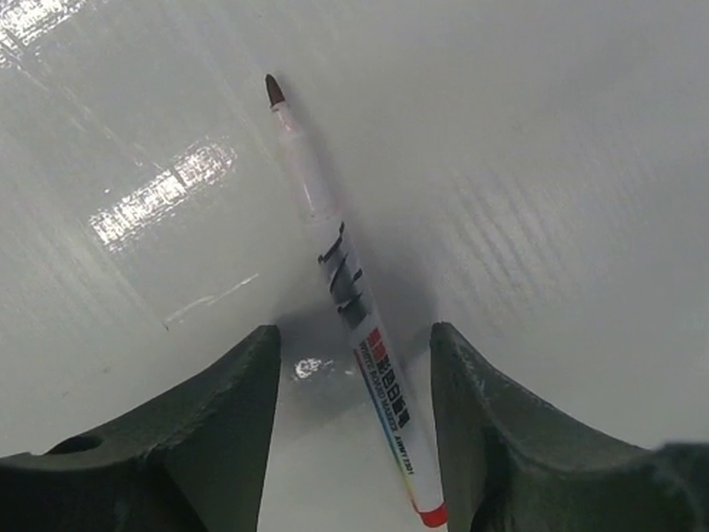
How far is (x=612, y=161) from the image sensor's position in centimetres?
14.0

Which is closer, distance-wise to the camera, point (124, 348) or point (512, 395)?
point (512, 395)

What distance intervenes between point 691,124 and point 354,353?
0.352 feet

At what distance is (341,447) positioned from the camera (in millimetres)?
166

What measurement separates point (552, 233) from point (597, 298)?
0.025 meters

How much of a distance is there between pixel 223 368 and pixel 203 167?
0.054 meters

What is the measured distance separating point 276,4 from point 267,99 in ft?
0.070

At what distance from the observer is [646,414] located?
0.548 ft

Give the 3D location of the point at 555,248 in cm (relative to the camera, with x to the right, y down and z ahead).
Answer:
(5.5, -0.5, 14.8)

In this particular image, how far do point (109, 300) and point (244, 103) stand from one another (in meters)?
0.063

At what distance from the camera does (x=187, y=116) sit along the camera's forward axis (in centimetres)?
13.4

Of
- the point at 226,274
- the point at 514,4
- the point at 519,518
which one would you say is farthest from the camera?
the point at 226,274

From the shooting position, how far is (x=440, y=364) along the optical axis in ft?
0.415

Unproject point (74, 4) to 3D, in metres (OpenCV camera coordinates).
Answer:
(-0.063, -0.059, 0.125)

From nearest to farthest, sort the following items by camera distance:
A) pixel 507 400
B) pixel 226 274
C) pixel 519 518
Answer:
pixel 519 518 → pixel 507 400 → pixel 226 274

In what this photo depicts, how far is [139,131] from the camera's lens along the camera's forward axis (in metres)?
0.135

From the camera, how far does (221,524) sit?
0.088 meters

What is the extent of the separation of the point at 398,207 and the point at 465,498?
7.5 cm

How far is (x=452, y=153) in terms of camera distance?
139 millimetres

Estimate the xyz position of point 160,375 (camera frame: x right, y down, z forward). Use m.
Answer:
(-0.053, 0.030, 0.156)

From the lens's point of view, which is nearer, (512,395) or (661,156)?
(512,395)

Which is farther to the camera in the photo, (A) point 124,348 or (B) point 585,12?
(A) point 124,348

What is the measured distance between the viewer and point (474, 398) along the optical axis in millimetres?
91
